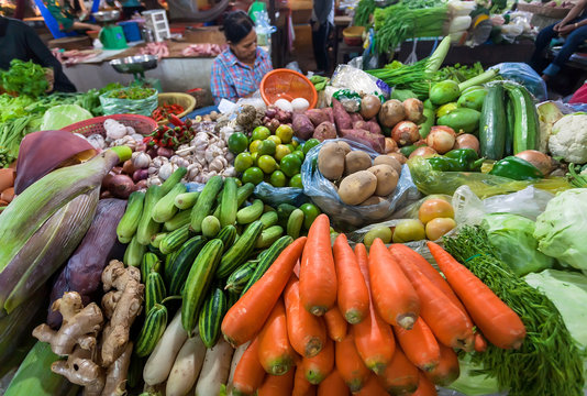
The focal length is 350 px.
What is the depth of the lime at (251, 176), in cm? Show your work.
Edges: (241, 176), (264, 176)
Physical size ≈ 5.8 cm
Size in the image = 264 - 241 = 23 px
Depth = focal length · physical size / size in the image = 350 · 5.8 / 23 = 88.3 cm
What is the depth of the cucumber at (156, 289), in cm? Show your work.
Edges: (152, 270), (152, 309)
Physical size ≈ 7.1 cm
Size in the image = 309 - 270 = 39 px
Depth = focal length · physical size / size in the image = 350 · 7.1 / 39 = 63.7 cm
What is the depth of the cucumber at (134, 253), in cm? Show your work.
Edges: (136, 235), (125, 264)
Physical size ≈ 6.2 cm
Size in the image = √((136 - 125)² + (264 - 235)²) = 31 px
Depth = focal length · physical size / size in the image = 350 · 6.2 / 31 = 70.0 cm
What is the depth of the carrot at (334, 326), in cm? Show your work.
Edges: (327, 311), (344, 338)
Physical size ≈ 4.8 cm
Size in the image = √((344 - 327)² + (338 - 311)²) = 32 px
Depth = focal length · physical size / size in the image = 350 · 4.8 / 32 = 52.5 cm
